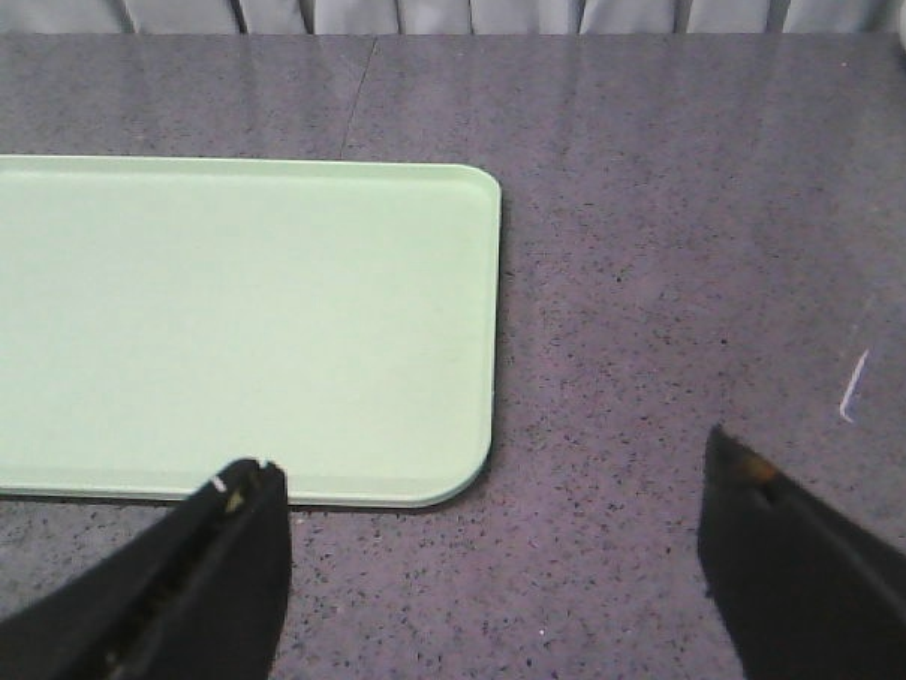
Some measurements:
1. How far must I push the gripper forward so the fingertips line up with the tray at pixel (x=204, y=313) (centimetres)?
Roughly 27.8 cm.
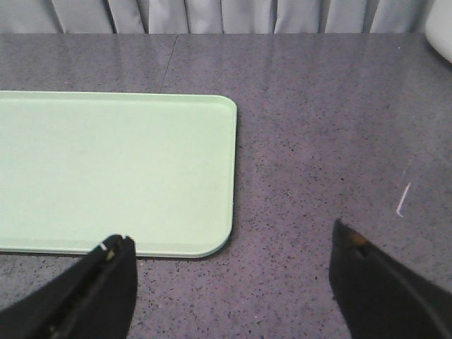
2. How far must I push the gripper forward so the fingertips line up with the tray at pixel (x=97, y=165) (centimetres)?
Roughly 27.8 cm.
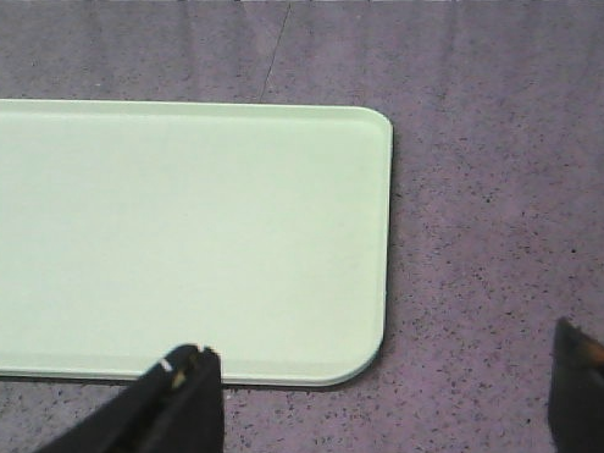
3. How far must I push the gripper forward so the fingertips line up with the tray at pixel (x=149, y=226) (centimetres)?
Roughly 27.9 cm.
